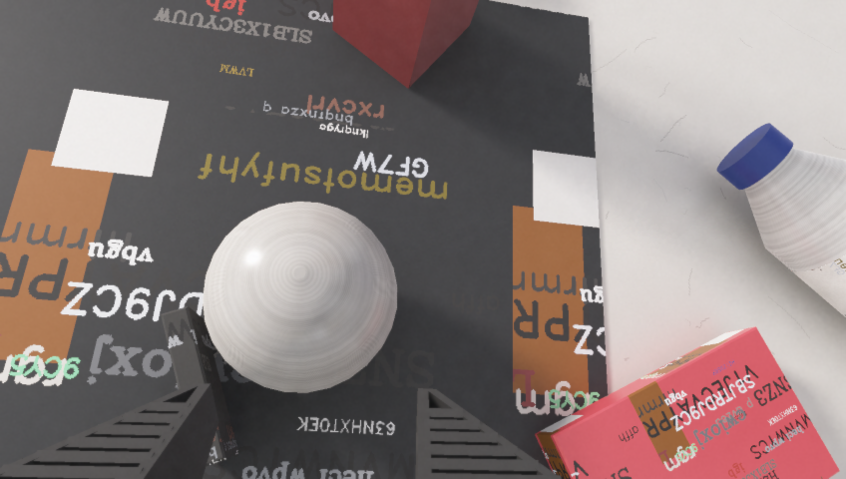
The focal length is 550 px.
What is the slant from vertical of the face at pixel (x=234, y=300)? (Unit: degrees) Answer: 53 degrees
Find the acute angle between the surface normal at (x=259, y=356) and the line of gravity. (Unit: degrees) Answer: 50 degrees
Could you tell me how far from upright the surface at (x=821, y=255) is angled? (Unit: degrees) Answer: 16 degrees
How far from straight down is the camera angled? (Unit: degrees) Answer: 20 degrees
